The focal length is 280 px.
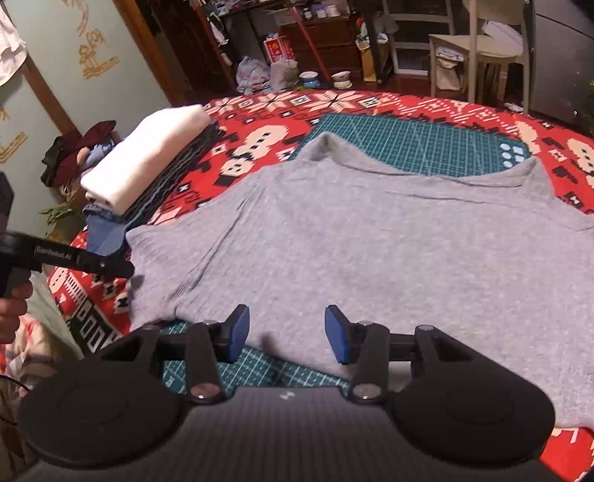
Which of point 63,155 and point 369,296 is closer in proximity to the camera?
point 369,296

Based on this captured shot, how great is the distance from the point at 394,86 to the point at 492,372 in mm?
1814

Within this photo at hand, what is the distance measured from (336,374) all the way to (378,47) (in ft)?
5.642

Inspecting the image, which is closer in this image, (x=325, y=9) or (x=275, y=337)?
(x=275, y=337)

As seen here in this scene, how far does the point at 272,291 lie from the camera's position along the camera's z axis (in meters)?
0.219

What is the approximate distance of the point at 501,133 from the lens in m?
0.262

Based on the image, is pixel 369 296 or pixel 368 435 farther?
pixel 369 296

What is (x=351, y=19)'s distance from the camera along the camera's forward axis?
4.140ft

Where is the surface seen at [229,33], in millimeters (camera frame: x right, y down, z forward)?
(-440, -1619, 1639)

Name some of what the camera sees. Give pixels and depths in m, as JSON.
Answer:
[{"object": "red carton", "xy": [277, 47], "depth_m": 1.696}]

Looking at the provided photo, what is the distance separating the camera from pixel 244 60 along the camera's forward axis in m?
1.858

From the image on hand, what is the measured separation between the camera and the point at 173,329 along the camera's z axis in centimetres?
23.0

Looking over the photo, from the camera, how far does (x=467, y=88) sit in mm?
1151

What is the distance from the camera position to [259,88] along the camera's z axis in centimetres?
189.3

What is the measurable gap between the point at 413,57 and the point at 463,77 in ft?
1.372

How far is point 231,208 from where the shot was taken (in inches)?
11.81

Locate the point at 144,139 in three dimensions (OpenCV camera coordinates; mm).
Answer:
(-217, -159, 361)

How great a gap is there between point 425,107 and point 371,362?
405 millimetres
